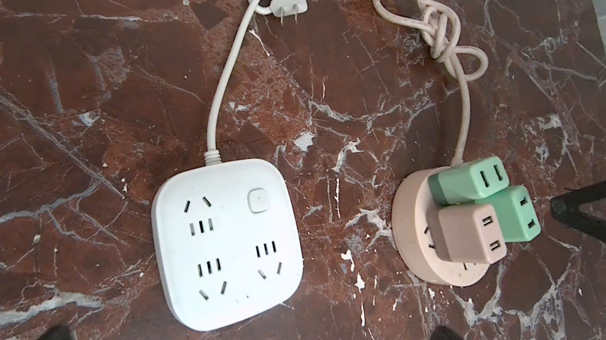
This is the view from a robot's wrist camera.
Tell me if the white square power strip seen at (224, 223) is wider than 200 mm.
Nope
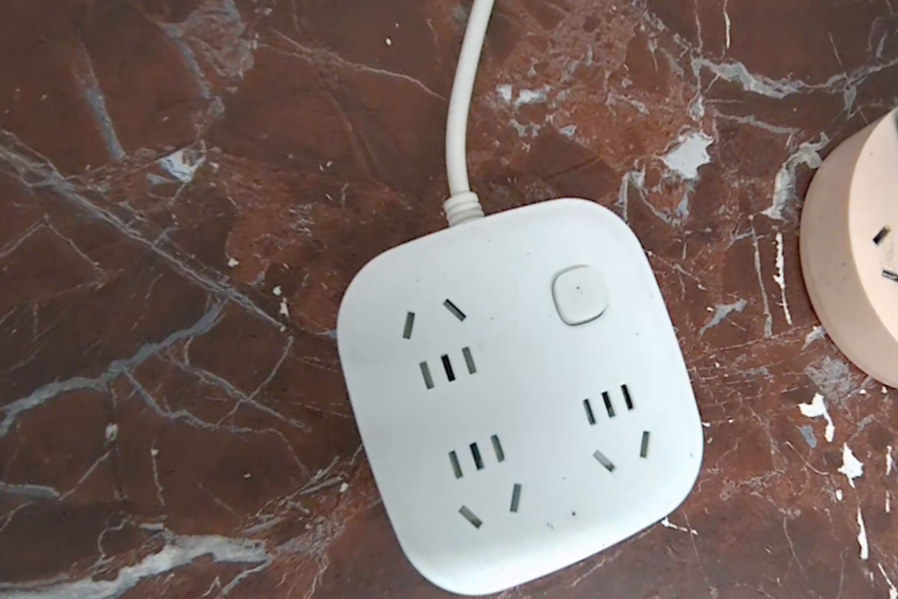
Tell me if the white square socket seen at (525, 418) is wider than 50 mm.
Yep
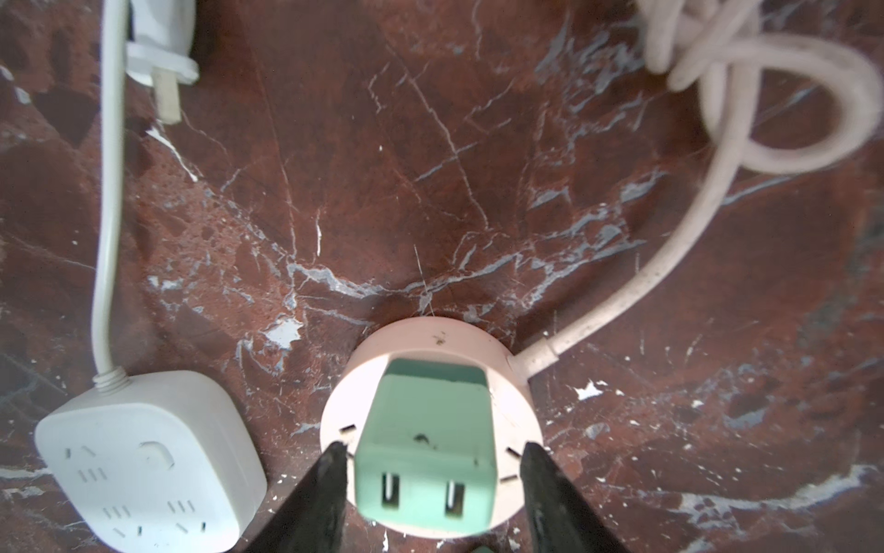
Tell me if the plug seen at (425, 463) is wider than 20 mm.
Yep
